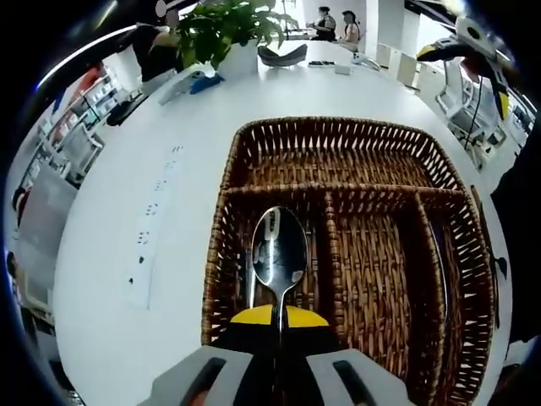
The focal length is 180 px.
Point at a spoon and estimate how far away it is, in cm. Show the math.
Location: (279, 243)
Endpoints: (257, 277), (301, 277)
Size in pixels = 301 - 257 = 44 px
Physical size ≈ 2.8 cm
Distance = focal length · physical size / size in pixels = 180 · 2.8 / 44 = 11.5 cm
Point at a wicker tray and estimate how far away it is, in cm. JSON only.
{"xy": [367, 186], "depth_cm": 12.4}
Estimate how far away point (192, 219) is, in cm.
18.7
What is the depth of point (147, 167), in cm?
25.4
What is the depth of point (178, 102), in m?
0.39
